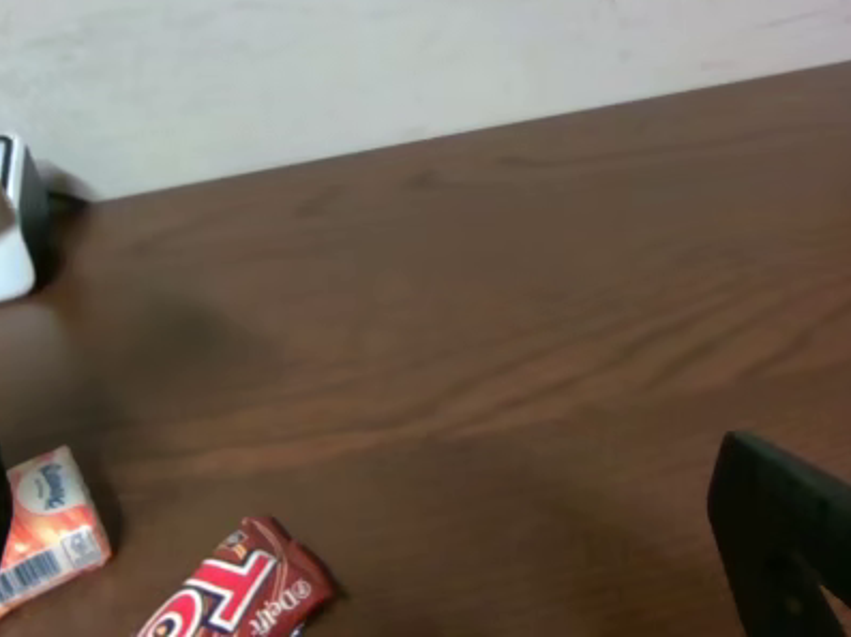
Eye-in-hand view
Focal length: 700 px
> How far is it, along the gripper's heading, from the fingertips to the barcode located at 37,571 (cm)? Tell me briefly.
About 11.9 cm, forward only.
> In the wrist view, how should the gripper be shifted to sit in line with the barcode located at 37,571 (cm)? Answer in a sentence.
Move 12.3 cm to the left and 15.5 cm down.
